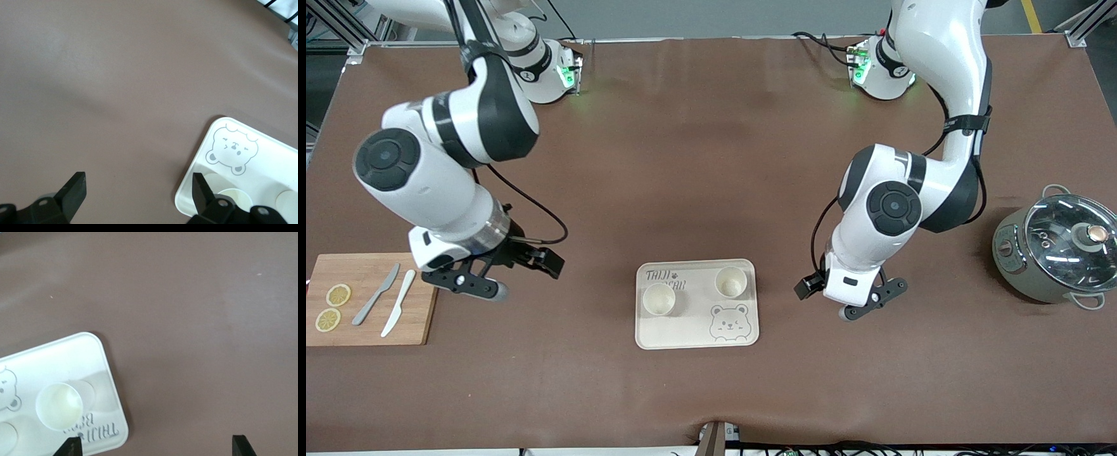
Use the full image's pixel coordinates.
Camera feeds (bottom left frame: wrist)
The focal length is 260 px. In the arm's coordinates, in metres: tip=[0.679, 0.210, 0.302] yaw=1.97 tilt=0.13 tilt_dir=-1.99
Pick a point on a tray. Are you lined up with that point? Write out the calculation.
Tray: pixel (103, 354)
Where the gripper would land: (181, 376)
Error right in the picture: about -0.140 m
Error up in the picture: about 0.043 m
Picture right, in the arm's axes = (cos(yaw), sin(yaw)) = (cos(1.97), sin(1.97)) = (-0.389, 0.921)
Picture up, in the arm's axes = (-sin(yaw), cos(yaw)) = (-0.921, -0.389)
Move = error right * picture right + error up * picture up = -0.140 * (-0.389, 0.921) + 0.043 * (-0.921, -0.389) = (0.015, -0.146) m
New position = tip + move = (0.679, 0.210) + (0.015, -0.146) = (0.694, 0.064) m
Distance to move = sqrt(0.015^2 + (-0.146)^2) = 0.147 m
Lined up (within 0.02 m)? 0.147 >= 0.02, so no
